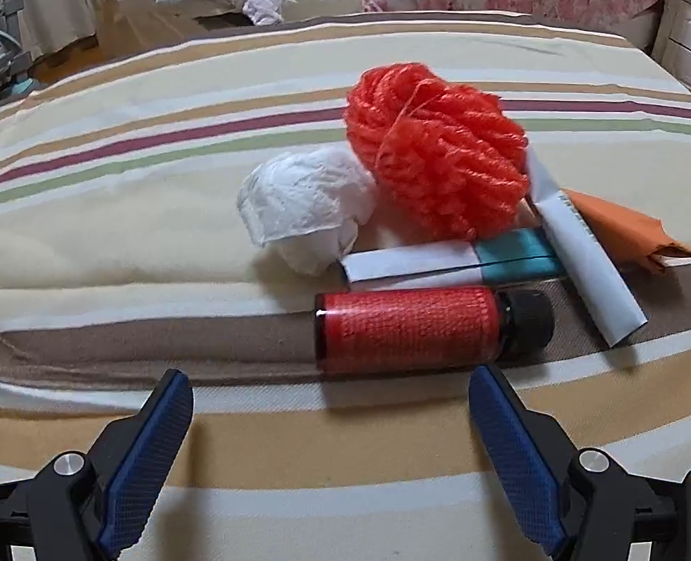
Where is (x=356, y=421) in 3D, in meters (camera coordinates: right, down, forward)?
(0.003, 0.041, 0.122)

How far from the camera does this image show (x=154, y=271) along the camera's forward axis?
0.517 feet

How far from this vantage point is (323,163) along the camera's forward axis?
0.135m

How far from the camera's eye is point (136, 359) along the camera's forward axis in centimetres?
13.5

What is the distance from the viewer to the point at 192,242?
6.51 inches

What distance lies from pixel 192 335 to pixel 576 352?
13.0 centimetres

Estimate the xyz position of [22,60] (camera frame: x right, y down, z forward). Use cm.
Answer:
(-155.7, -105.4, 145.2)

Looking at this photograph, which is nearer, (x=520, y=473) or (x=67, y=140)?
(x=520, y=473)

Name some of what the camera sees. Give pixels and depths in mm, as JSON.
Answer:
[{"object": "striped worktop", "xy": [42, 225], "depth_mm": 178}, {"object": "red bottle", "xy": [412, 328], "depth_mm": 116}]

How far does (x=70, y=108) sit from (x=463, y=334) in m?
0.303

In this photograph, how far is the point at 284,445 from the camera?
11.8cm

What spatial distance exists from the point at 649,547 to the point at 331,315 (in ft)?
0.411

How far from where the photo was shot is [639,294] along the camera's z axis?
14.0 cm

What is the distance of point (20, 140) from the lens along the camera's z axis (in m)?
0.235

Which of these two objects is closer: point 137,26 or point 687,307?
point 687,307

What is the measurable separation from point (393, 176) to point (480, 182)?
0.097 feet

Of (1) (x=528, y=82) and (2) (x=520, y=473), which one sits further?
(1) (x=528, y=82)

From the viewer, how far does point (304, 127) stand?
0.687ft
